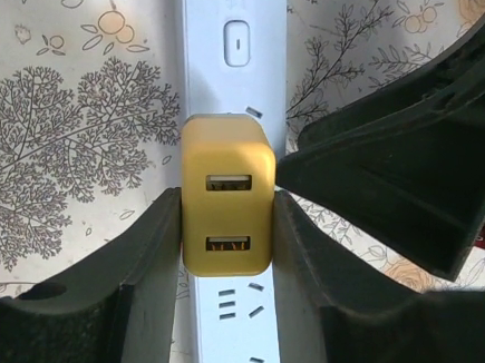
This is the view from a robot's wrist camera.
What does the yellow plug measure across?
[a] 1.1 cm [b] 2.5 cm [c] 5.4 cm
b
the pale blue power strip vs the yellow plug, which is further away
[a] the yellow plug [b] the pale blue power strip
b
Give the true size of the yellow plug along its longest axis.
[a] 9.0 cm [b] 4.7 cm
b
